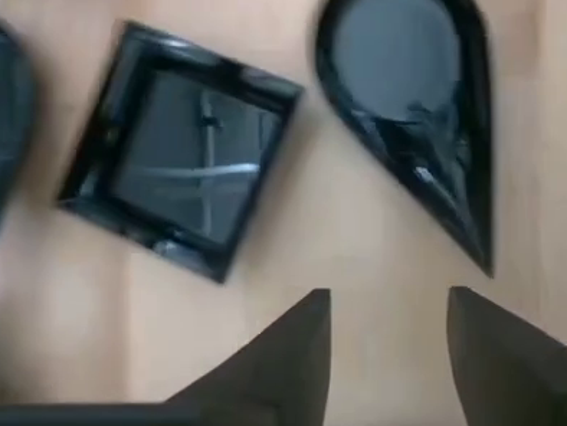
in this photo, which way does the teardrop plate at (412, 95) have to slide to end up at the square plate at (180, 147): right or left? Format: JSON -> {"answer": "left"}
Would moving the gripper ahead by 70 millimeters leave its fingertips short of the square plate at (180, 147)? Format: JSON -> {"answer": false}
Should the gripper go down or up in the frame to narrow its gap to the square plate at (180, 147)? Format: JSON -> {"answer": "up"}
